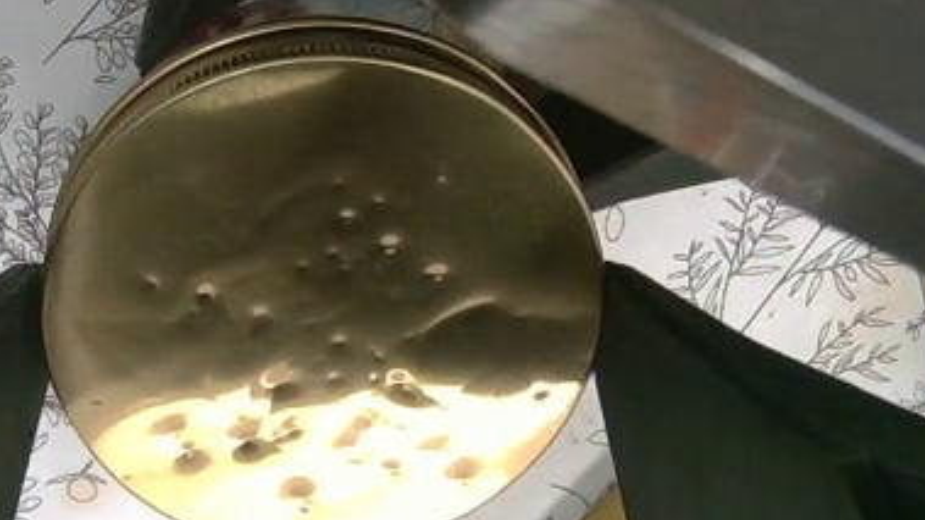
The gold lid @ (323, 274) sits 15 mm from the gripper's fingertips.
